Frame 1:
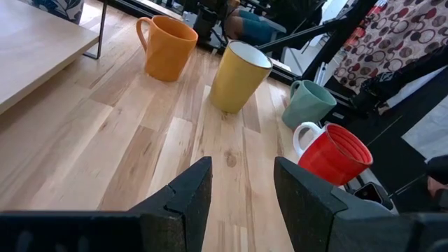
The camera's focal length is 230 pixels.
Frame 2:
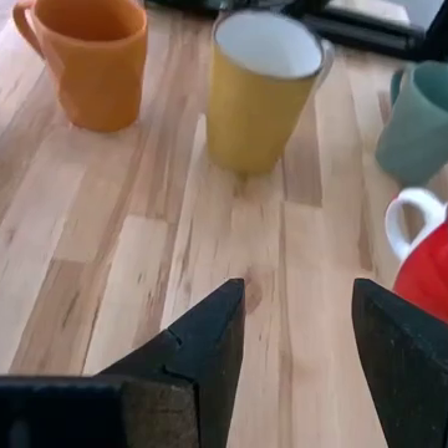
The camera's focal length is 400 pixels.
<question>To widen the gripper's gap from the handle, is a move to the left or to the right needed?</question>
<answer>left</answer>
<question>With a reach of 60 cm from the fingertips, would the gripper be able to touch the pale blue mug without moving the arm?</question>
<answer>yes</answer>
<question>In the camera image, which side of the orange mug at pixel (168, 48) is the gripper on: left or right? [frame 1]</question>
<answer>right</answer>
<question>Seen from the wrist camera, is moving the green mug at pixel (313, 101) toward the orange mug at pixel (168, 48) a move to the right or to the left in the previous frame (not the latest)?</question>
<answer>left</answer>
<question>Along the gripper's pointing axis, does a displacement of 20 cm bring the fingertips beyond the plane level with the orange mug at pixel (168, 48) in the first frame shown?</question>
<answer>no</answer>
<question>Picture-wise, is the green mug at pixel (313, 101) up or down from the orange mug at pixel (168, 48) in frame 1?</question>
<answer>down</answer>
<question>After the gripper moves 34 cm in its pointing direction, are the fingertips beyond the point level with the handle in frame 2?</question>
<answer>yes</answer>
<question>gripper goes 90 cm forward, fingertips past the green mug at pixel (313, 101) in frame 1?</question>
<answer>yes</answer>
